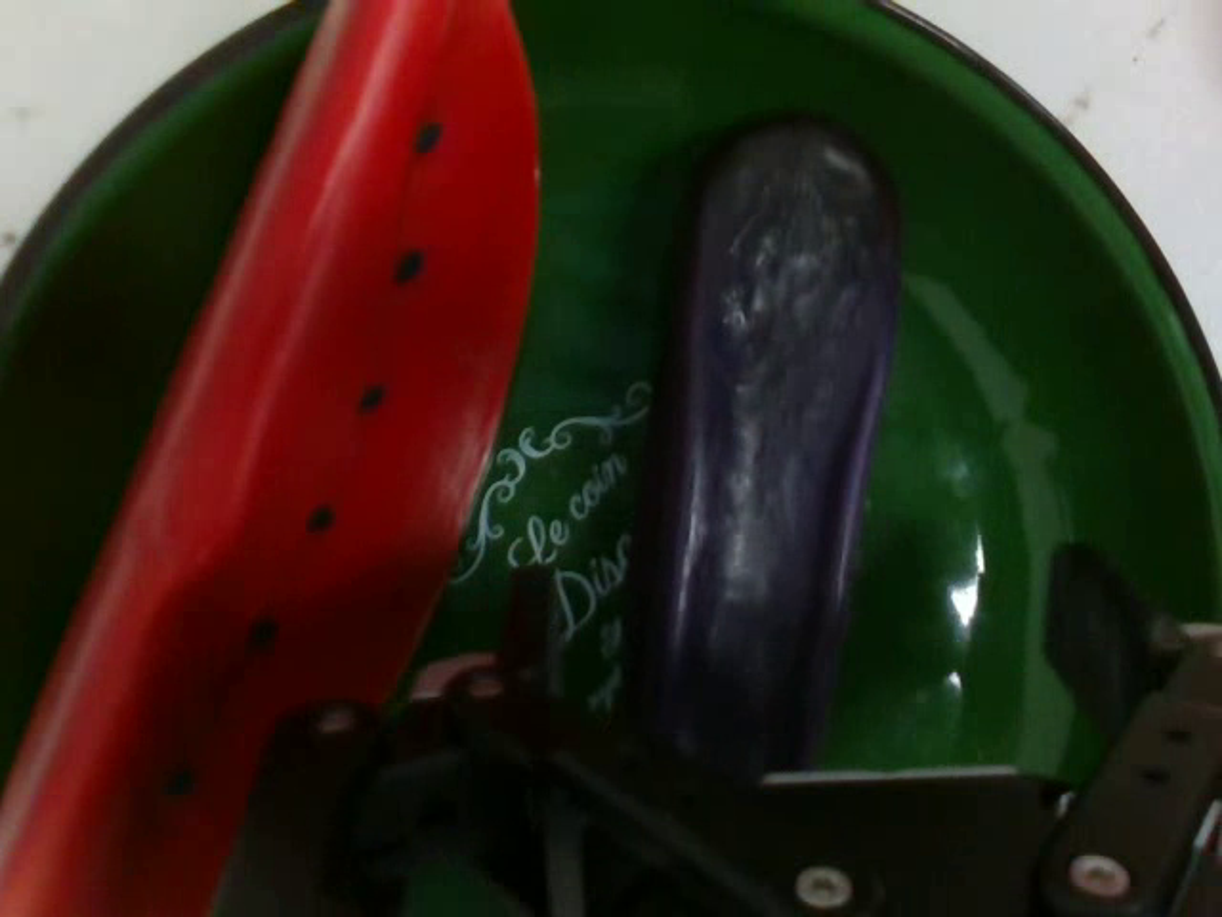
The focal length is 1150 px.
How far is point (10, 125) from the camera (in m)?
0.202
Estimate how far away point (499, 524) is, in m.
0.202
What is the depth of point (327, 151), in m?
0.133
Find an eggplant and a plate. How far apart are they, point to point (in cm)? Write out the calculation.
Eggplant: pixel (776, 438), depth: about 18.5 cm
Plate: pixel (991, 365), depth: about 21.1 cm
Offset across the image: about 4.5 cm
Depth offset = 21.1 - 18.5 = 2.6 cm
Distance = sqrt(offset across the image^2 + depth offset^2) = sqrt(4.5^2 + 2.6^2) = 5.2 cm
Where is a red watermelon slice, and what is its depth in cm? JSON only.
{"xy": [323, 438], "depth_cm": 14.5}
